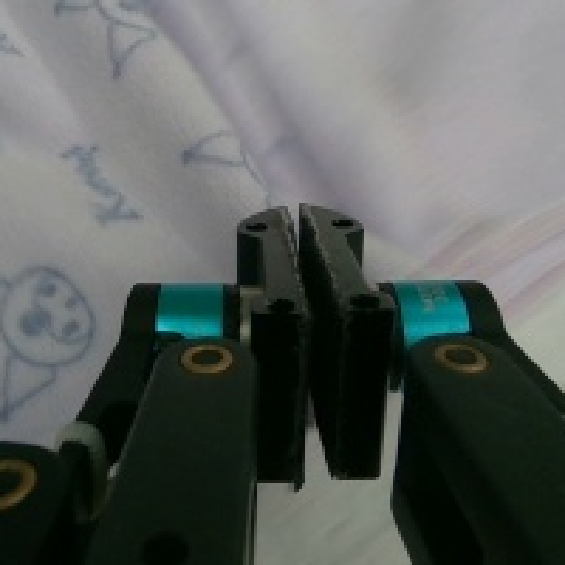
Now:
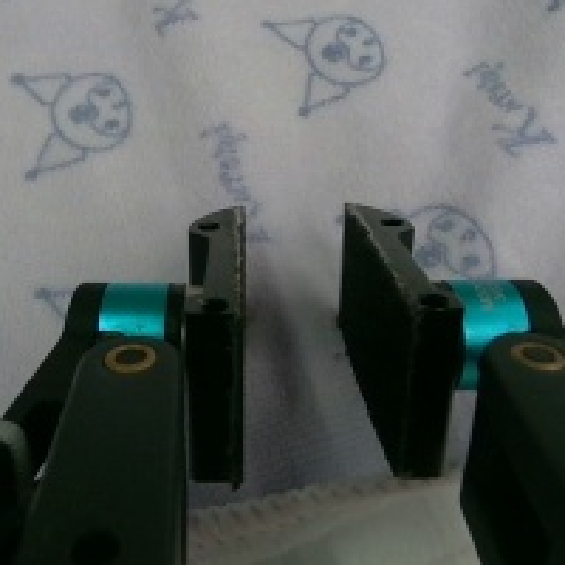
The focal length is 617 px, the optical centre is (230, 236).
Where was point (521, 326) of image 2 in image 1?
on the gripper
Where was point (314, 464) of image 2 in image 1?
out of view
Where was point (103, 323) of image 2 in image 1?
on the gripper
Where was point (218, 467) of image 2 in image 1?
on the gripper
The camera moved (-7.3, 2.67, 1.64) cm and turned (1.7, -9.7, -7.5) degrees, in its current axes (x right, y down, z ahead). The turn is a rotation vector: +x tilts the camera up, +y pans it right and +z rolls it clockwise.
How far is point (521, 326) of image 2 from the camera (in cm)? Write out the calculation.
Same point in image 1: it moves with the camera, so can't triangulate
Depth ≈ 7.7 cm
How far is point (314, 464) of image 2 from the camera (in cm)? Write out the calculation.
Same point in image 1: out of view, so can't triangulate
Depth ≈ 10.1 cm
